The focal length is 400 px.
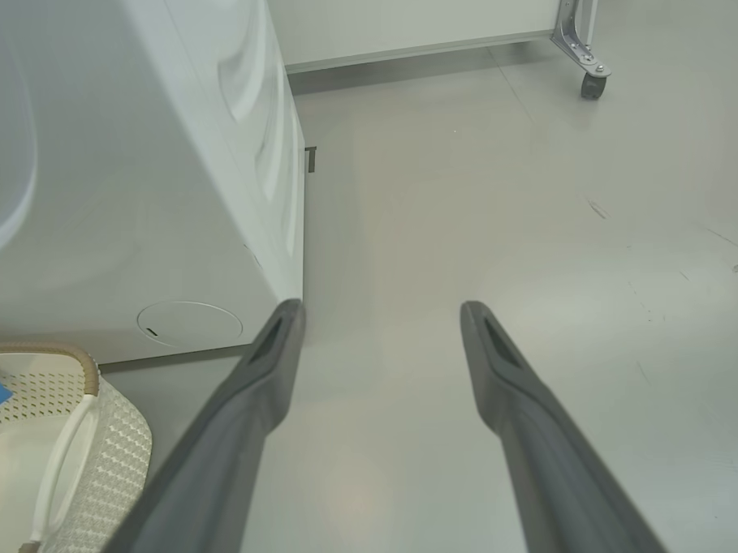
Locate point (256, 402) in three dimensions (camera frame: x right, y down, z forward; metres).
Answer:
(-0.022, 0.024, 0.076)

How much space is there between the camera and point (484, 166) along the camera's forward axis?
28.52 inches

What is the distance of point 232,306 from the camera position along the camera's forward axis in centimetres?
42.7

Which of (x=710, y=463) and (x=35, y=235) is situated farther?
(x=710, y=463)

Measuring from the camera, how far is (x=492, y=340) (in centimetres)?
9.5

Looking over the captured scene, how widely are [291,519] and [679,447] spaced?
0.408 metres

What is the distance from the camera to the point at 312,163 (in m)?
0.778

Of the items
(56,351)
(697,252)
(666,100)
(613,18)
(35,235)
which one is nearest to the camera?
(35,235)

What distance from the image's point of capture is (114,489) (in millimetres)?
365

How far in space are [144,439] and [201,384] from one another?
0.303 ft

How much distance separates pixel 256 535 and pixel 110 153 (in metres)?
0.371

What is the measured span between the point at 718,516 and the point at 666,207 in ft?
1.465

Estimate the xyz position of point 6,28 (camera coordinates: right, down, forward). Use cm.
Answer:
(-19.4, -13.3, 19.8)

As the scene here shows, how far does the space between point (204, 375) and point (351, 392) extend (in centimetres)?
19.4

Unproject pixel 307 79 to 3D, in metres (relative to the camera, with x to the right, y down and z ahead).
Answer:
(-0.157, -0.497, 0.994)

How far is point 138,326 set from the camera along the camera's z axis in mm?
436

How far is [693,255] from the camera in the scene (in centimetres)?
56.0

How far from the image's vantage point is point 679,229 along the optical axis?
0.593 metres

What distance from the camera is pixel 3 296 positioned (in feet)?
1.202

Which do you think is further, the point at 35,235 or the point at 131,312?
the point at 131,312

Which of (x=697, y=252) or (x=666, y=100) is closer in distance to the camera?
(x=697, y=252)

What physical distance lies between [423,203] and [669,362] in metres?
0.406

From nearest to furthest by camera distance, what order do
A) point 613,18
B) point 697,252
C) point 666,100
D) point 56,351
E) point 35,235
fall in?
1. point 35,235
2. point 56,351
3. point 697,252
4. point 666,100
5. point 613,18
